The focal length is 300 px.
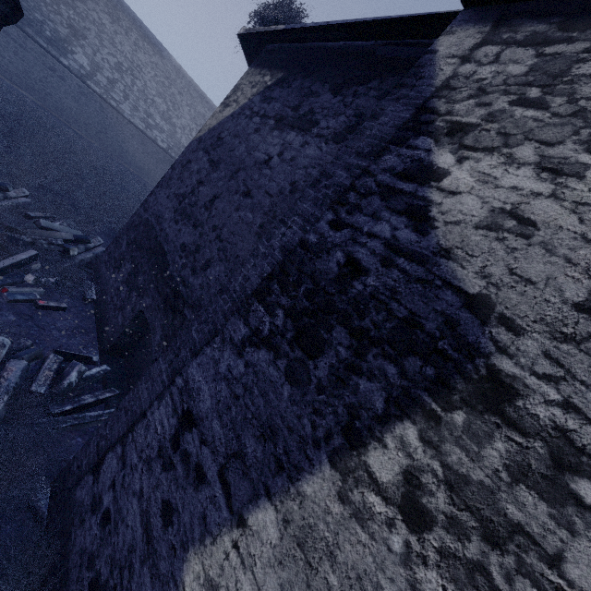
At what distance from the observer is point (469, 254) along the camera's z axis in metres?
1.82

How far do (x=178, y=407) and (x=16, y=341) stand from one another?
3.58 m

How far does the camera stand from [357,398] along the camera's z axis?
185cm

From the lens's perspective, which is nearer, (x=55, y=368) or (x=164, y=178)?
(x=55, y=368)

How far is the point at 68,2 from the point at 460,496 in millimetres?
30997

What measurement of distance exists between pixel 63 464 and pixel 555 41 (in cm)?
650

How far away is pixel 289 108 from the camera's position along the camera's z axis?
5254 millimetres

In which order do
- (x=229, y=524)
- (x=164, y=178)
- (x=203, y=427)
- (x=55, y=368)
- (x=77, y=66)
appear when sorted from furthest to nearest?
1. (x=77, y=66)
2. (x=164, y=178)
3. (x=55, y=368)
4. (x=203, y=427)
5. (x=229, y=524)

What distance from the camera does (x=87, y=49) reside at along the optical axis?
64.8ft

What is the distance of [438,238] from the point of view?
1974mm

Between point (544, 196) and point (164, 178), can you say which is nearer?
point (544, 196)

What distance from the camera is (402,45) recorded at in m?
4.12

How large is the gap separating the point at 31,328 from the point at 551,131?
24.2ft

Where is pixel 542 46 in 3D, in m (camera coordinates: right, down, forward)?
(1.76, -1.77, 2.11)

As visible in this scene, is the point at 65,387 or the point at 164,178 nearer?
the point at 65,387

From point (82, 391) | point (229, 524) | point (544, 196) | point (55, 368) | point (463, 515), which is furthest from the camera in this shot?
point (82, 391)

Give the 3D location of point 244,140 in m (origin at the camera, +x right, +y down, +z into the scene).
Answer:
(-1.00, -3.03, 5.78)

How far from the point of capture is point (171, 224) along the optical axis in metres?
6.16

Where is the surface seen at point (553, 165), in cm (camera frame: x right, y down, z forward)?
(152, -77, 174)

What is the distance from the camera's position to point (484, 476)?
4.50 ft

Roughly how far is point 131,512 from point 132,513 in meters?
0.02

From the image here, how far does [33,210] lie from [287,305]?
8.65 m

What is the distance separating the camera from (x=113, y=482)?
2.89 m
